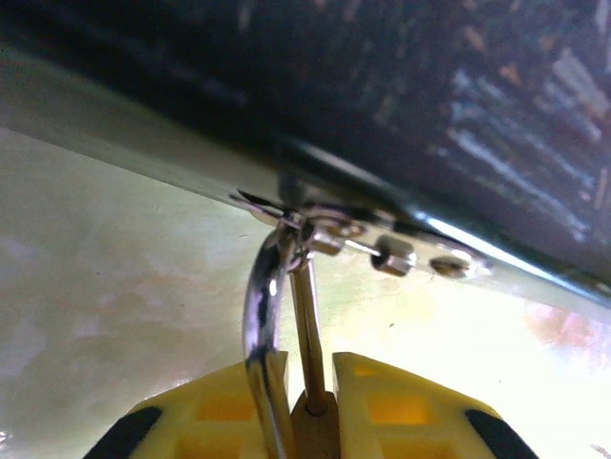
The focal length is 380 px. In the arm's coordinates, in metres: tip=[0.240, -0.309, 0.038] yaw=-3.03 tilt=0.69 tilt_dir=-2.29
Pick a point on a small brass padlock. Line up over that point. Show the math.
Small brass padlock: at (313, 432)
Going straight down, the gripper lands at: (309, 346)
Error right in the picture ≈ -0.010 m
Error up in the picture ≈ -0.010 m
Picture right, in the arm's axes = (cos(yaw), sin(yaw)) = (cos(-3.03), sin(-3.03)) = (-0.994, -0.111)
Picture up, in the arm's axes = (-sin(yaw), cos(yaw)) = (0.111, -0.994)
Move = error right * picture right + error up * picture up = -0.010 * (-0.994, -0.111) + (-0.010) * (0.111, -0.994) = (0.009, 0.011) m
Target = tip + move = (0.240, -0.309) + (0.009, 0.011) = (0.249, -0.298) m
Length of the move = sqrt(0.009^2 + 0.011^2) = 0.014 m
Lined up before the move (within 0.02 m)? 0.014 < 0.02, so yes
